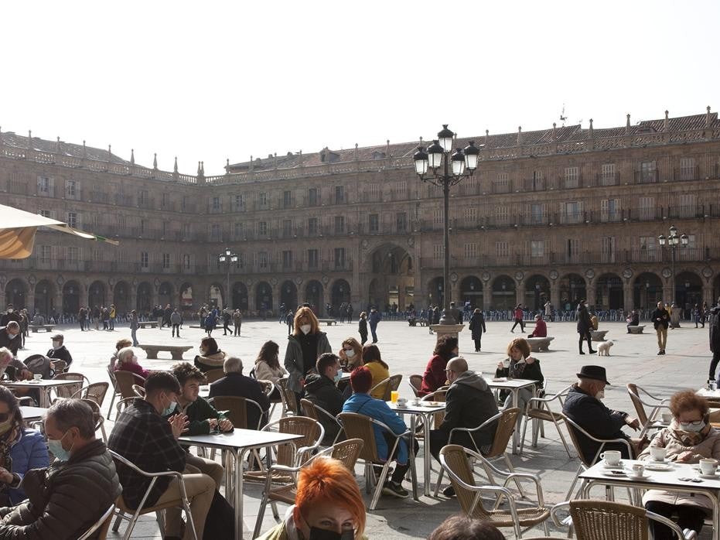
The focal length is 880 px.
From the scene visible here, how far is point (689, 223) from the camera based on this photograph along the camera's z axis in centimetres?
4709

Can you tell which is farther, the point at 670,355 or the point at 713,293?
the point at 713,293

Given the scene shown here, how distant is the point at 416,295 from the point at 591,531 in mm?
50754

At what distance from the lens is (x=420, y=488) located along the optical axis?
23.8 ft

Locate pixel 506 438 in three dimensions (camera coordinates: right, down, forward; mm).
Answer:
(1136, 1308, 6826)

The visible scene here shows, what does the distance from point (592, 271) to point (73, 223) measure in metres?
31.8

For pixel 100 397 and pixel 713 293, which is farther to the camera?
pixel 713 293

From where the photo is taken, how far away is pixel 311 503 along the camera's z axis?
9.76ft

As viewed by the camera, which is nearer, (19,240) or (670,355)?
(19,240)

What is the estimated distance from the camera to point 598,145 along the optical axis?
4971 centimetres

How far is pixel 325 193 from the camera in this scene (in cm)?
5830

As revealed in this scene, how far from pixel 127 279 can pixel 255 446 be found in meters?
54.8

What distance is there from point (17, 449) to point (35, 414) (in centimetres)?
223

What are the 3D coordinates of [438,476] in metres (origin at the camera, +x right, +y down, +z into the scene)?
(0.63, 1.65, 7.04)

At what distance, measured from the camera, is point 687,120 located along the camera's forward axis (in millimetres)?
50425

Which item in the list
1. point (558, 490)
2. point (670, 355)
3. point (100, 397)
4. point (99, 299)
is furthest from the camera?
point (99, 299)

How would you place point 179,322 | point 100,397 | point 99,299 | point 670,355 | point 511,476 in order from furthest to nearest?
point 99,299 > point 179,322 > point 670,355 > point 100,397 > point 511,476

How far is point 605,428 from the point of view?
20.4 ft

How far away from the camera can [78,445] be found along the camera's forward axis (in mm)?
3992

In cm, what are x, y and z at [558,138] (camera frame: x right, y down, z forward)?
(1206, -795, 5315)

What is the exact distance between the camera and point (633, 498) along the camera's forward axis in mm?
5508

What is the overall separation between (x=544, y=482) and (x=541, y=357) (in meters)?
14.6

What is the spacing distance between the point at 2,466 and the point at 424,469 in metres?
3.39
